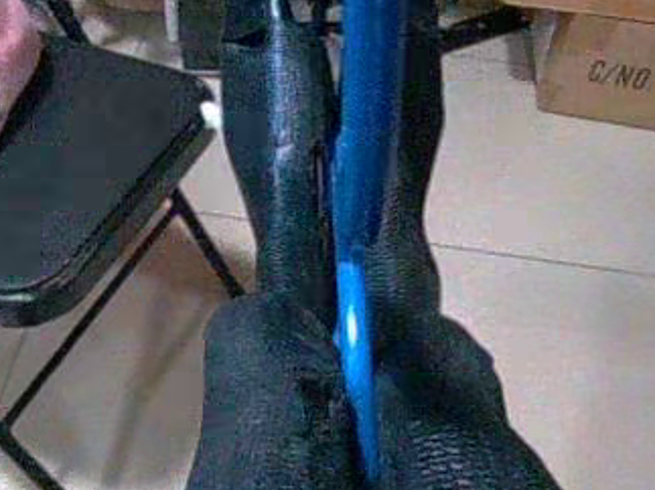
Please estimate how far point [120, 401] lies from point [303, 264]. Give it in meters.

0.975 meters

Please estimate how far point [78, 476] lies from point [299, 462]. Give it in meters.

0.972 meters

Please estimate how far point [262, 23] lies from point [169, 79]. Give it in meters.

0.815 meters

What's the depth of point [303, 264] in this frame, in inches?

4.2 inches

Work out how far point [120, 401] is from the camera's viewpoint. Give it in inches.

40.4 inches

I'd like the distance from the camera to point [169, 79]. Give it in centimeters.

91.4 centimeters

